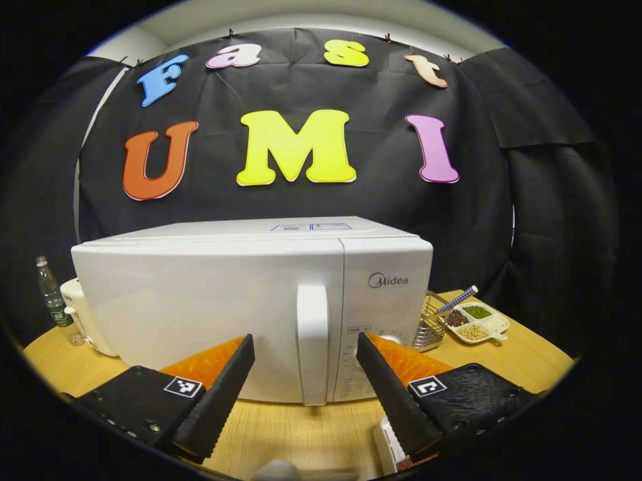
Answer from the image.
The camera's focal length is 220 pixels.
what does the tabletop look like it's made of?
Wood or wood-look laminate
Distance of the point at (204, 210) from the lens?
That's 539 millimetres.
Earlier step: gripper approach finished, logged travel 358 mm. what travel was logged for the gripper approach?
The logged travel was 358 mm.
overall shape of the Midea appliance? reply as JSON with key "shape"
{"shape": "rectangular box"}
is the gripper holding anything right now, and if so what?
Nothing, fingers are open
